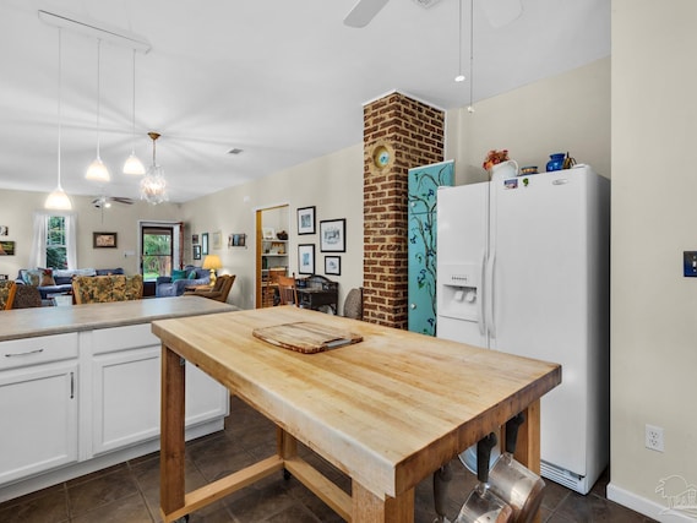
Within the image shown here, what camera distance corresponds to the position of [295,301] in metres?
4.82

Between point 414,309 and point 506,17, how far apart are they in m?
2.07

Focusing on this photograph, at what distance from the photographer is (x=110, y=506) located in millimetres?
1759

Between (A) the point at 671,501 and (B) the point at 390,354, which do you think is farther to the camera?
(A) the point at 671,501

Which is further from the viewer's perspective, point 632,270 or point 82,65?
point 82,65

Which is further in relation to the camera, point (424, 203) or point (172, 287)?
point (172, 287)

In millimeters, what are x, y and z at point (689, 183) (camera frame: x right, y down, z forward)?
(1486, -343, 1636)

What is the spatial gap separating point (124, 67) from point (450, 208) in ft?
8.47

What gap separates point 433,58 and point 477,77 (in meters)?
0.49

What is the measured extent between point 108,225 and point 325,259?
6.68 metres

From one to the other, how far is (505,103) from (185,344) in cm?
310

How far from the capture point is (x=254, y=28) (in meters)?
2.26

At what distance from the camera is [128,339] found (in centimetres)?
206

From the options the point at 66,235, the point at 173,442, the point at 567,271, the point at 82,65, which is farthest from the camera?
the point at 66,235

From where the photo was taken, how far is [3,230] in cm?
750

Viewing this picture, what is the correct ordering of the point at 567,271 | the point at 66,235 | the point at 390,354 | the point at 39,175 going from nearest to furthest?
the point at 390,354 < the point at 567,271 < the point at 39,175 < the point at 66,235

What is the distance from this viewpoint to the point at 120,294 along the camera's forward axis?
10.1 ft

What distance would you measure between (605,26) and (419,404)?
263 cm

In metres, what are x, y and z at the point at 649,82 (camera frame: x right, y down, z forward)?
(1.40, -0.83, 1.74)

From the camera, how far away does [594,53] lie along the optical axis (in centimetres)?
251

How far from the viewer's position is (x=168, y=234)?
9879mm

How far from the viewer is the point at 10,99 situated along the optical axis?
319 centimetres

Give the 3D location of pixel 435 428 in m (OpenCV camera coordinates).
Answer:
(0.16, 0.30, 0.66)
